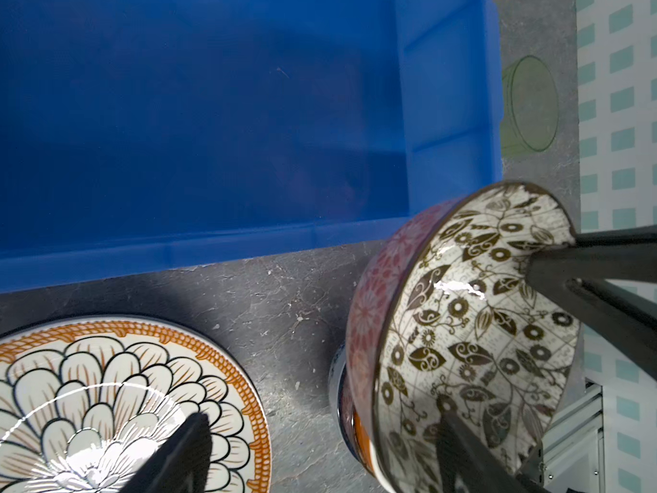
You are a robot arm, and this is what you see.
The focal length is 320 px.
Work out how far the spot at pixel (x=171, y=147) is from the camera's viewpoint. Use millimetres.
Answer: approx. 226 millimeters
Say the depth of the spot at pixel (x=230, y=133). Use millimetres.
Answer: approx. 247 millimeters
The spot at pixel (x=395, y=192) or the spot at pixel (x=147, y=131), which one's closer?
Answer: the spot at pixel (x=147, y=131)
What distance separates the spot at pixel (x=147, y=131) from the spot at pixel (x=171, y=147), in millimetres?
Answer: approx. 18 millimeters
How far away does the spot at pixel (x=9, y=171) sit from the point where this was shot, in millimetres?
Answer: approx. 182 millimeters
Along the viewing direction, how far away is the spot at pixel (x=232, y=0), in millimetres?
Answer: approx. 247 millimeters
How far is the spot at pixel (x=370, y=159) from me, looking through this camera, in millimetres?
Answer: approx. 315 millimeters
